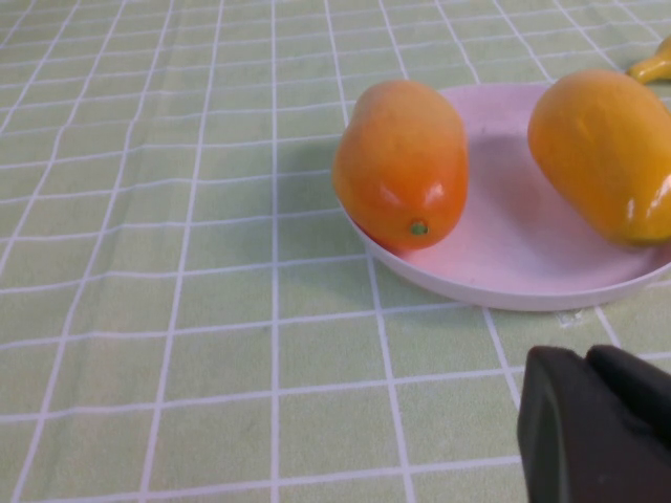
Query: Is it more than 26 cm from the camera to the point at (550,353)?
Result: No
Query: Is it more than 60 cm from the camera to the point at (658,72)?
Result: No
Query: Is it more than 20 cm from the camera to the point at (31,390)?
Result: Yes
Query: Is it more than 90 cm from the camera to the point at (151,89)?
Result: No
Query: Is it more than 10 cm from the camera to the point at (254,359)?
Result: Yes
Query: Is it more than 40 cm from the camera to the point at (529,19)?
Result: Yes
